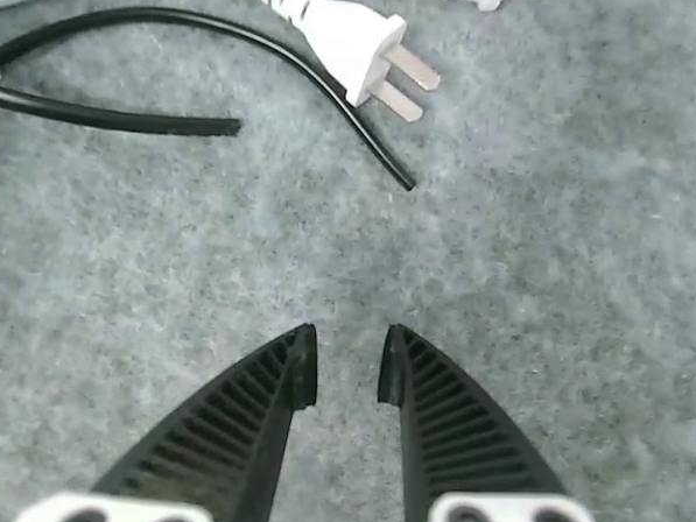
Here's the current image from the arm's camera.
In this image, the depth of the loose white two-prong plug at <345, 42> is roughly 13.5 cm.
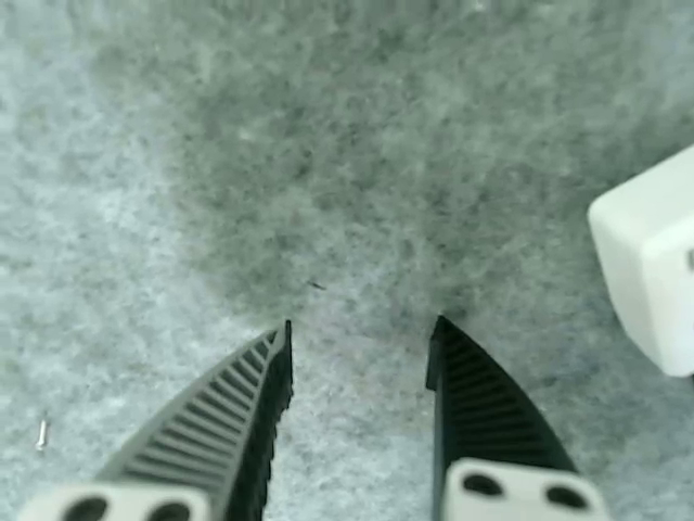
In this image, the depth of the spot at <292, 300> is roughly 11.9 cm.
